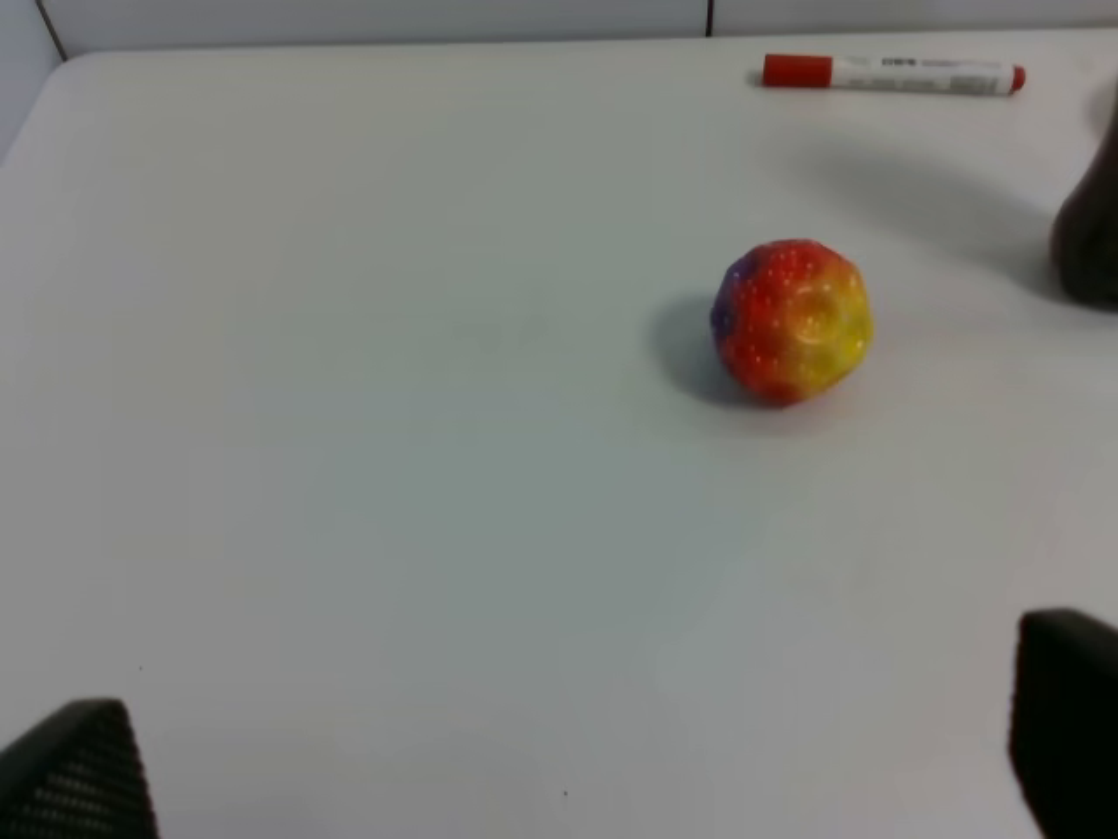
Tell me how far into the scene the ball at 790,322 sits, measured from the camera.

Roughly 42.7 centimetres.

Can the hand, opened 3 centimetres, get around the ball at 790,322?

No

